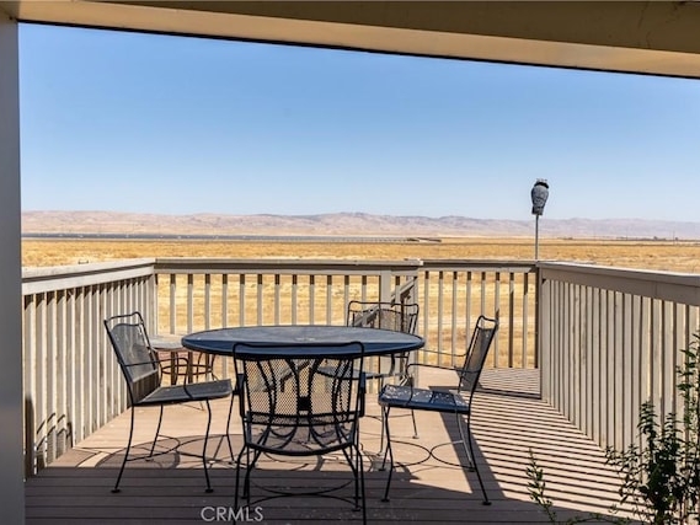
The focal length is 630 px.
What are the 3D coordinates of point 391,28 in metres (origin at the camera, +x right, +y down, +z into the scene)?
(0.14, -0.78, 2.10)

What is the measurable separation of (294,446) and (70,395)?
175 cm

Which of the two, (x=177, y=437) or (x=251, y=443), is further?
(x=177, y=437)

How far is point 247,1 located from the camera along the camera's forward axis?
78.5 inches

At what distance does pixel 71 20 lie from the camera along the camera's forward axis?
214cm

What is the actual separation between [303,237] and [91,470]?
51457mm

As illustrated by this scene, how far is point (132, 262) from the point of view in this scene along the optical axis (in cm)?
440

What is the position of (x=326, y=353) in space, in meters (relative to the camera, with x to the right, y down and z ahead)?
(-0.09, 0.35, 2.44)

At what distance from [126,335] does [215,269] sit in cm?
173

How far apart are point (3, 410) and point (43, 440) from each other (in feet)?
3.89

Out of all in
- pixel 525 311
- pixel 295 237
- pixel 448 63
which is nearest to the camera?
pixel 448 63

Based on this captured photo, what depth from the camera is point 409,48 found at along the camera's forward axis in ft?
7.67

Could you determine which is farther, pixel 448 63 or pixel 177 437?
pixel 177 437

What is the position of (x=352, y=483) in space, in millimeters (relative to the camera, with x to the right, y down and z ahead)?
(12, 1061, 3019)

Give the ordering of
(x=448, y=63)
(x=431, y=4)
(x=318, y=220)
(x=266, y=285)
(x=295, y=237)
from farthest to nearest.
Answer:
(x=318, y=220) > (x=295, y=237) > (x=266, y=285) > (x=448, y=63) > (x=431, y=4)

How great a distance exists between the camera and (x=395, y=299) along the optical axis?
189 inches

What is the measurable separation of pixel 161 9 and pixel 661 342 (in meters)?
2.48

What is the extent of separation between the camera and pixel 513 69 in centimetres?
273

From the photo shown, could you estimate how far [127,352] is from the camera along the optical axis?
3.12 m

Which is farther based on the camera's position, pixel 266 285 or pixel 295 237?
pixel 295 237

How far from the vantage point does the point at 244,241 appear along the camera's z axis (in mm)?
44101

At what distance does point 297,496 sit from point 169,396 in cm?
79

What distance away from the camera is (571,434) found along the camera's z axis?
3858mm
